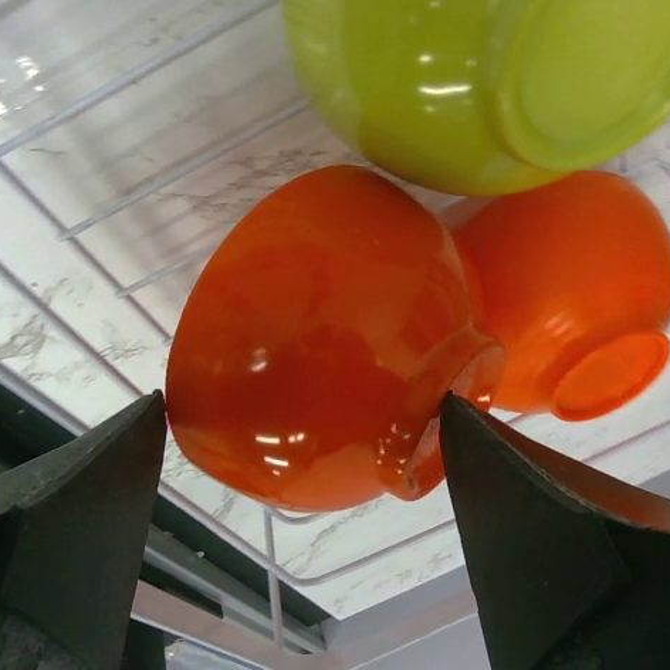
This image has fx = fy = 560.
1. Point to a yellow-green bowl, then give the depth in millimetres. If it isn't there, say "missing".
(496, 73), 106 millimeters
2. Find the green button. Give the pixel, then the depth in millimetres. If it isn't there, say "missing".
missing
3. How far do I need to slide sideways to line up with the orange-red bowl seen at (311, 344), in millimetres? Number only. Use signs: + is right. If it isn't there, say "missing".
3
